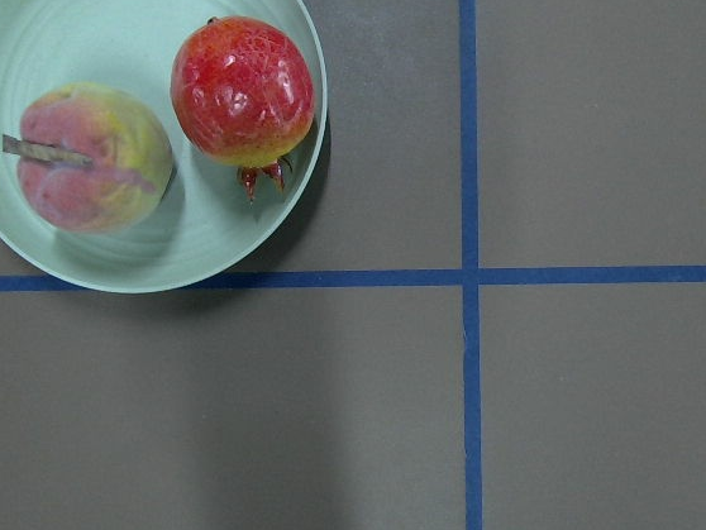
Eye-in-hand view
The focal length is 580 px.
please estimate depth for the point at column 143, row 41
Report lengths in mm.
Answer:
Roughly 370mm
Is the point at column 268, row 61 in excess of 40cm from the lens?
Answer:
Nope
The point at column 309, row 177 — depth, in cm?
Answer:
Roughly 33.8cm
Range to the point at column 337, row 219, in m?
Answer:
Roughly 0.365m
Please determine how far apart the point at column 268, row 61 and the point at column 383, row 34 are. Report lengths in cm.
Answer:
Roughly 10.2cm
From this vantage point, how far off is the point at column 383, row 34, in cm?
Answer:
Roughly 36.9cm
